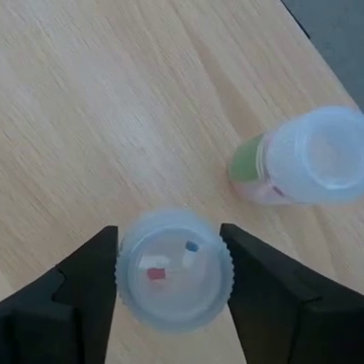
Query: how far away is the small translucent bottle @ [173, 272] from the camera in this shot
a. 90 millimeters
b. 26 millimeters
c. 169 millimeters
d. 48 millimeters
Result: a
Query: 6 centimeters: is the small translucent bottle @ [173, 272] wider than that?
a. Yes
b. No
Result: b
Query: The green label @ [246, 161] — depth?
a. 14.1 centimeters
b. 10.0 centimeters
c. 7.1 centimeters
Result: a
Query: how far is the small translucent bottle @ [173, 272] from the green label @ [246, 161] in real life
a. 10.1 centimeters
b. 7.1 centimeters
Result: b
